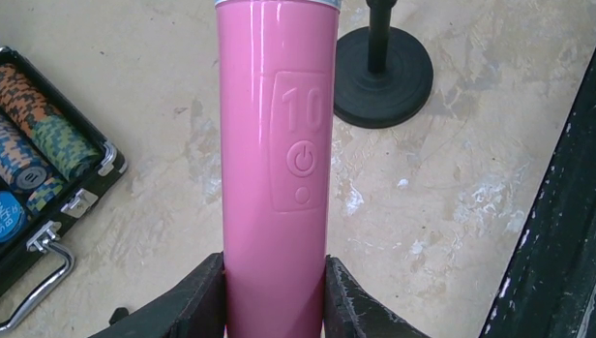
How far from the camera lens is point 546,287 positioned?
32.9 centimetres

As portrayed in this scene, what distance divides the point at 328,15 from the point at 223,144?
45 mm

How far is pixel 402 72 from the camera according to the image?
0.408m

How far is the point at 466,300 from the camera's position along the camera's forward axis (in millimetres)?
337

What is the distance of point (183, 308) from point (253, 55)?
0.064m

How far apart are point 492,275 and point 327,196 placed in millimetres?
279

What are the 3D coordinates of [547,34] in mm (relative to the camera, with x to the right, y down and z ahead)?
(246, -132, 415)

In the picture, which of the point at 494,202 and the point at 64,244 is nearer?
the point at 494,202

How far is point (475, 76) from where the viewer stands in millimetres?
409

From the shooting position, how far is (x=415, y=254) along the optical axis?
1.167ft

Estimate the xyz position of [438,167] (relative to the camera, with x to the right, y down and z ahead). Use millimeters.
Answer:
(129, -1, 381)

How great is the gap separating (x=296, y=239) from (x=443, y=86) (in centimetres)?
34.0

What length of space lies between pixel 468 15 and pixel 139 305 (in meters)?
0.431

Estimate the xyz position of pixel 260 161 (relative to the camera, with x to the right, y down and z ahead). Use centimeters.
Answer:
(-1.0, -0.2, 11.3)

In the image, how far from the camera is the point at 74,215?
15.36 inches

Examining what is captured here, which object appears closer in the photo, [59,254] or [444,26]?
[59,254]

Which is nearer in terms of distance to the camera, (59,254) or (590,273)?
(590,273)

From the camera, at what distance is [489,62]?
412 mm

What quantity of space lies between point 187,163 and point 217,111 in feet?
0.203

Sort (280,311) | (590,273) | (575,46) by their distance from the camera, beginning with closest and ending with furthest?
1. (280,311)
2. (590,273)
3. (575,46)

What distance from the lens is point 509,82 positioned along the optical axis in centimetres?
40.2

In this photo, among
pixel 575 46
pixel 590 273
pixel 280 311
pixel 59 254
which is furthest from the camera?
pixel 575 46

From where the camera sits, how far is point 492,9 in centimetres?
43.3
